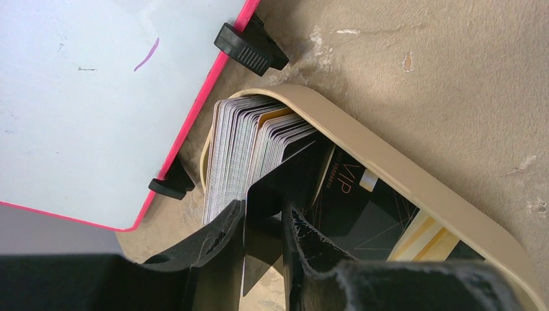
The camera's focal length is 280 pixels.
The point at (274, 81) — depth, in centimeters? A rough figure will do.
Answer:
18 centimeters
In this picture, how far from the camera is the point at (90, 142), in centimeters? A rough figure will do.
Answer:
22 centimeters
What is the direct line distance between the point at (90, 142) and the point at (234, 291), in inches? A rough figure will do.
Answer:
7 inches
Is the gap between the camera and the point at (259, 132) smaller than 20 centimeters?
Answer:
Yes
